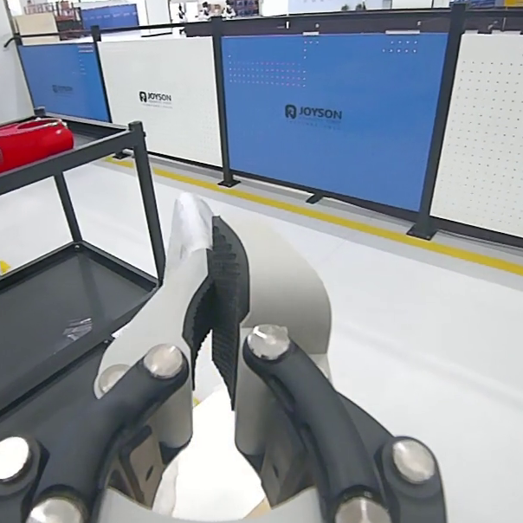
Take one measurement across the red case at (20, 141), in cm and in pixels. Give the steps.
Actual span ≈ 6.6 cm
Opposite edges: (15, 124), (28, 163)
Span in the image = √((28 - 15)² + (163 - 124)²) = 41 px
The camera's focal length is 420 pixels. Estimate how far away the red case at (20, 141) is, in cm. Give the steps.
Depth = focal length × actual span / span in the image = 420 × 6.6 / 41 = 67.6 cm
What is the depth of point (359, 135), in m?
2.342
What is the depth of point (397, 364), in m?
1.555
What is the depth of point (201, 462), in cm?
69.8
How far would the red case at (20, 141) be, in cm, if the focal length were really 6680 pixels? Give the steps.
Depth = focal length × actual span / span in the image = 6680 × 6.6 / 41 = 1075.3 cm
